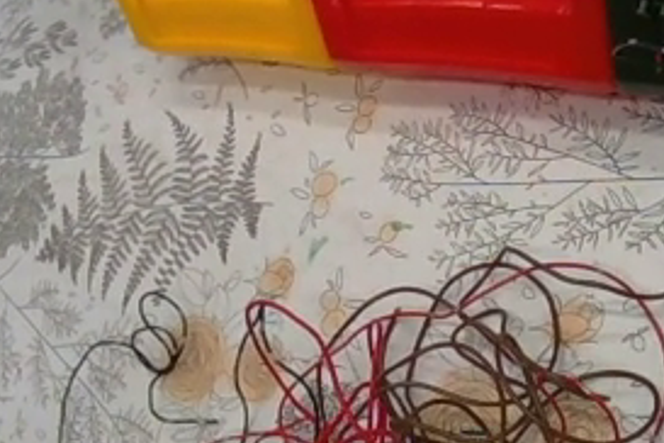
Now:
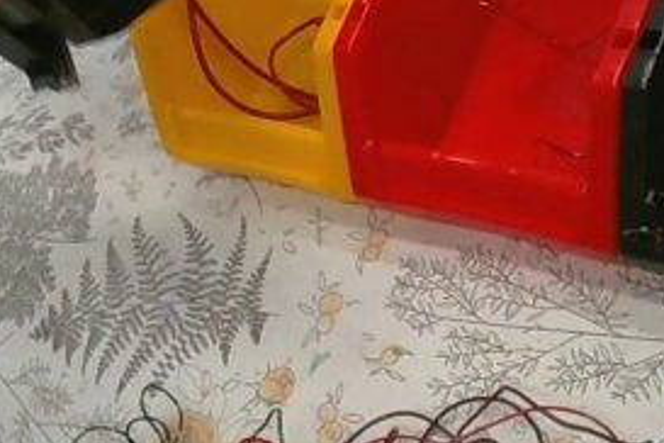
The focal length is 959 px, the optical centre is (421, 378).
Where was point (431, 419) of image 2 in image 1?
[435, 294]
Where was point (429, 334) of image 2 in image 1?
[427, 204]
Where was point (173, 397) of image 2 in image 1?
[176, 304]
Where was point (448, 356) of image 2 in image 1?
[449, 225]
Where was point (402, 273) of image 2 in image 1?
[395, 142]
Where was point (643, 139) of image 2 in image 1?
out of view
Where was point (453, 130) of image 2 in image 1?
out of view
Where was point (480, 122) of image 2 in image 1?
out of view
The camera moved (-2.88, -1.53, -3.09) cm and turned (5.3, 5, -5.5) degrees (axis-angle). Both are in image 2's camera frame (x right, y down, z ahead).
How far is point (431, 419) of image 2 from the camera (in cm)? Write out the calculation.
Same point in image 1: (435, 294)
Lens distortion: small
Without the rotation = (435, 294) rotated by (-5.3, -5, 5.5) degrees = (355, 380)
Shift in x = 355 − 431 = -76 px
Pixels from centre = 355 − 421 = -66 px
Depth = (focal length × move right − pixels from centre × move ahead) / shift = (959 × (-2.88) − (-66) × (-3.09)) / (-76) = (-2761.92 − 203.94) / (-76) = -2965.86 / (-76) = 39.0 cm
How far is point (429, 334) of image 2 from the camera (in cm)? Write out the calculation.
Same point in image 1: (427, 204)
Lens distortion: small
Without the rotation = (427, 204) rotated by (-5.3, -5, 5.5) degrees = (356, 291)
Shift in x = 356 − 429 = -73 px
Pixels from centre = 356 − 421 = -65 px
Depth = (focal length × move right − pixels from centre × move ahead) / shift = (959 × (-2.88) − (-65) × (-3.09)) / (-73) = (-2761.92 − 200.85) / (-73) = -2962.77 / (-73) = 40.6 cm
